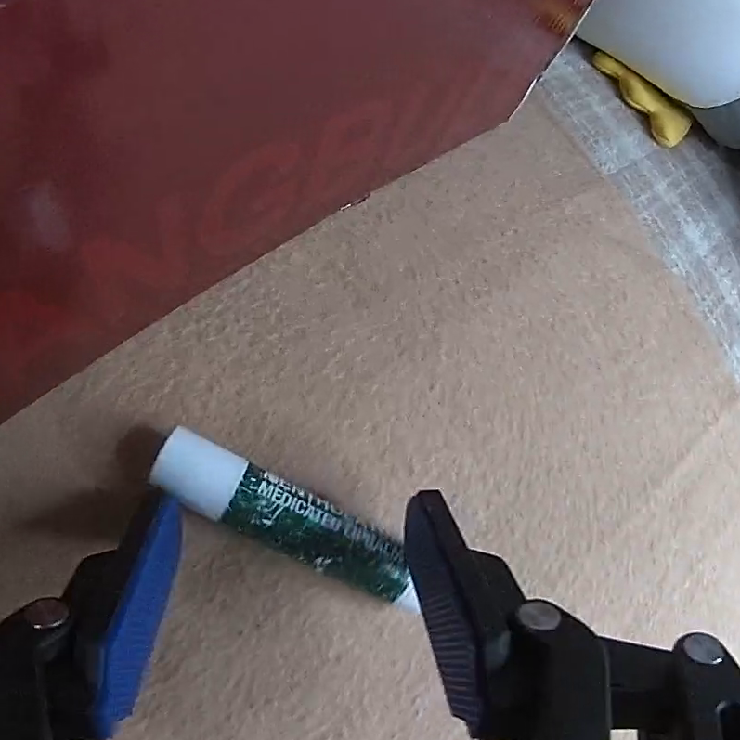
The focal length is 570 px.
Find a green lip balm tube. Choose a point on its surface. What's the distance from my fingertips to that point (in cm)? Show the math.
Where the fingertips would meet: pixel (295, 514), depth ≈ 12.9 cm
Green lip balm tube: pixel (297, 520), depth ≈ 12.0 cm
Forward = object depth - fingertip depth = 12.0 - 12.9 = -0.9 cm
Right of the fingertips ≈ 0.0 cm
Down from the fingertips ≈ -0.1 cm
Straight-line distance = sqrt(forward^2 + right^2 + down^2) = sqrt((-0.9)^2 + 0.0^2 + (-0.1)^2) = 0.9 cm
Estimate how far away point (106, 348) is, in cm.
13.4
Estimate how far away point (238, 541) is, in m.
0.129
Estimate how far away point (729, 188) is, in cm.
20.5
